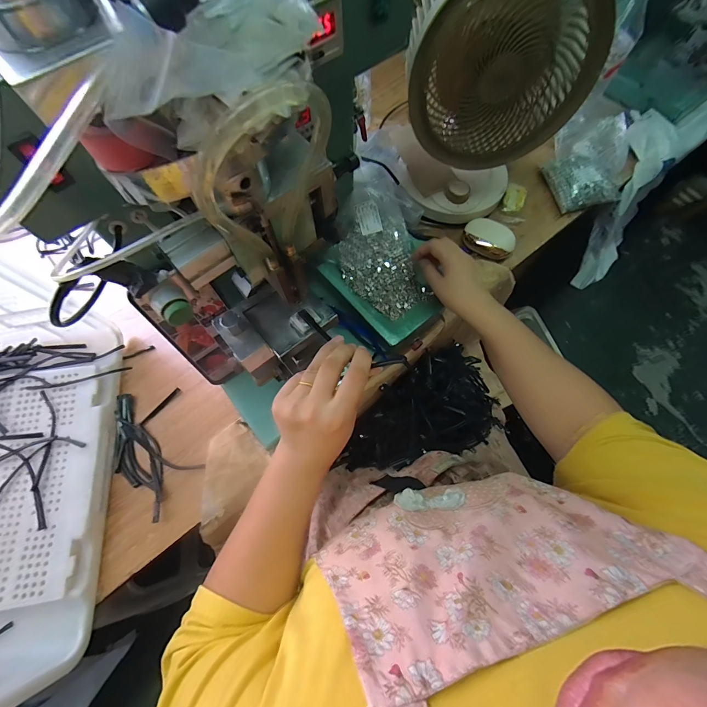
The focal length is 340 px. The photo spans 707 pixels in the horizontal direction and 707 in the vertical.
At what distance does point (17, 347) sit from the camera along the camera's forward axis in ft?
1.650

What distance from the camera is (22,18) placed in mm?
114

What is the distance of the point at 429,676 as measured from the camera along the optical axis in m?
0.181

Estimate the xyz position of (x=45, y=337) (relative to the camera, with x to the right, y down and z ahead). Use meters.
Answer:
(-0.458, -0.023, 0.503)

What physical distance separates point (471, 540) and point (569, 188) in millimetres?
644

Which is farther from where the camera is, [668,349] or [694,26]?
[668,349]

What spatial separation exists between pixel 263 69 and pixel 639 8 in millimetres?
764

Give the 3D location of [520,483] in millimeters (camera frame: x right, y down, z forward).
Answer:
(159, 123, 322)

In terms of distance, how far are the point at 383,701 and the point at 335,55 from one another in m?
0.399

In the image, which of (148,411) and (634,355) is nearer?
(148,411)

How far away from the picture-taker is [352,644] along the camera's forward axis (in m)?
0.201

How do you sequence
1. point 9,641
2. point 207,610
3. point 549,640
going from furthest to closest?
point 9,641
point 207,610
point 549,640

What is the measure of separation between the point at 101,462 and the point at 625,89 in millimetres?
1236

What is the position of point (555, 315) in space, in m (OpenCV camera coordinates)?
(0.859, -0.160, 1.439)

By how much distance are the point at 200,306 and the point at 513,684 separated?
40.5 cm

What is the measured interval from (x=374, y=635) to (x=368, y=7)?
42.3cm

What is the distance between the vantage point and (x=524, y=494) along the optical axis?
11.76 inches

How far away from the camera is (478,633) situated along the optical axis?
0.198 meters

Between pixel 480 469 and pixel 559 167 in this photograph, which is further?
pixel 559 167

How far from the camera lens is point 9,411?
46.8 cm

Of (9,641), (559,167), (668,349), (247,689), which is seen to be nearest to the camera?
(247,689)

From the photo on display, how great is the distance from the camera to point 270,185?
0.227 metres

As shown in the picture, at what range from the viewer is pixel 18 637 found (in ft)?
1.301
